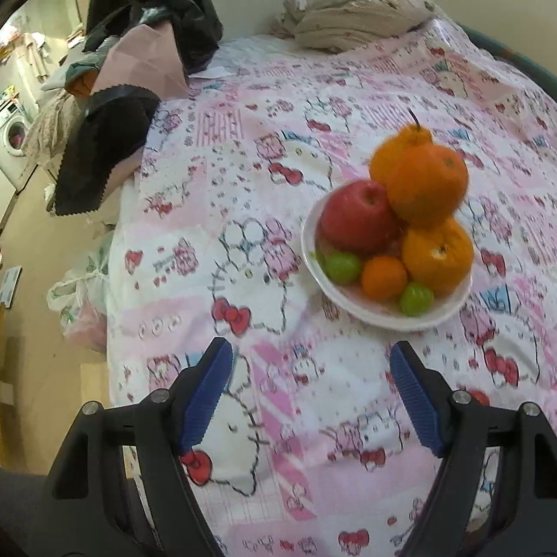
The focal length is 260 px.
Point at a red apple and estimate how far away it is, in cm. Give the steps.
Location: (359, 221)
Endpoints: (343, 187), (370, 254)
Size in pixels = sqrt((370 - 343)^2 + (254 - 187)^2) = 72 px
True size: about 7.2 cm
Distance from the camera = focal length * true size / size in pixels = 260 * 7.2 / 72 = 26.0 cm
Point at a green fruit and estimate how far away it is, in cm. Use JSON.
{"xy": [416, 298], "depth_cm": 22.9}
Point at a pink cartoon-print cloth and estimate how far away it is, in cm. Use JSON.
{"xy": [309, 459], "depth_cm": 18.0}
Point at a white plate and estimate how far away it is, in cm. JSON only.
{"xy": [385, 316], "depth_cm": 24.0}
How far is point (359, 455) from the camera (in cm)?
18.3
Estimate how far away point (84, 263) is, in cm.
52.7
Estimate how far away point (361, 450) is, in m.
0.19
